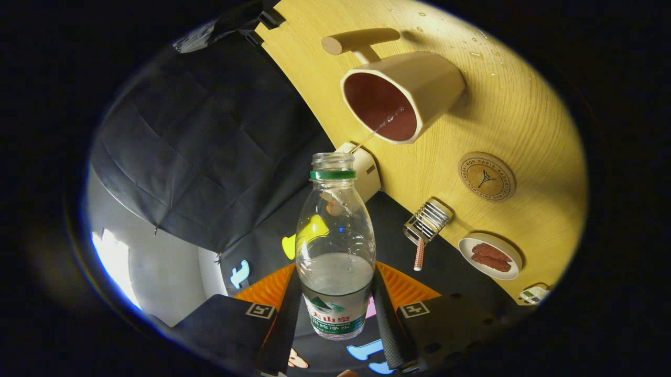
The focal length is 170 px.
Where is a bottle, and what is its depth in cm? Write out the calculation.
Pixel: (334, 231)
Opposite edges: (295, 246), (375, 246)
Apparent size = 375 − 295 = 80 px
Real size ≈ 5.5 cm
Depth = focal length × real size ÷ apparent size = 170 × 5.5 ÷ 80 = 11.7 cm
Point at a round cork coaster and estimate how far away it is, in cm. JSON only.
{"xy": [485, 173], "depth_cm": 17.7}
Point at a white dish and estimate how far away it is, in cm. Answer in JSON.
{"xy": [476, 239], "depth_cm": 25.8}
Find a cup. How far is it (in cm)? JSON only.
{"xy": [411, 81], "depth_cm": 8.6}
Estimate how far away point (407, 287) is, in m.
0.094
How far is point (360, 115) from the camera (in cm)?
16.0
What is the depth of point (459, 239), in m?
0.379
